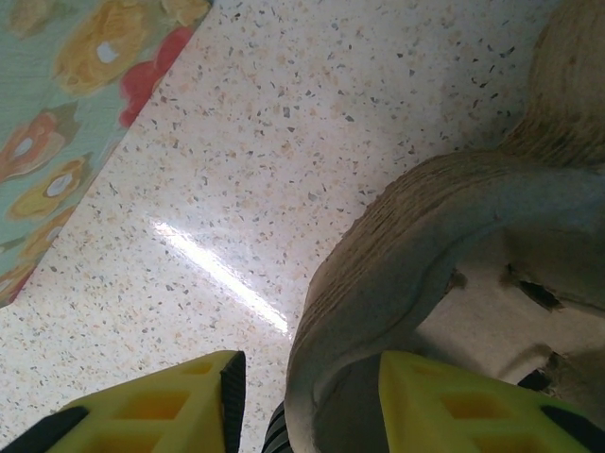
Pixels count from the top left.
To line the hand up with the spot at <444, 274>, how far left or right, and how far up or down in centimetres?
right 2.8 cm, up 2.9 cm
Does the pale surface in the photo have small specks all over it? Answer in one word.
Yes
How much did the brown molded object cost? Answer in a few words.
Can't tell from the photo
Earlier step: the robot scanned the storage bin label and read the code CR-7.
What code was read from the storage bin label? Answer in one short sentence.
The storage bin label read CR-7.
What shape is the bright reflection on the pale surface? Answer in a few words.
A long, thin streak
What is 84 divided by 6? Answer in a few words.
It is 14
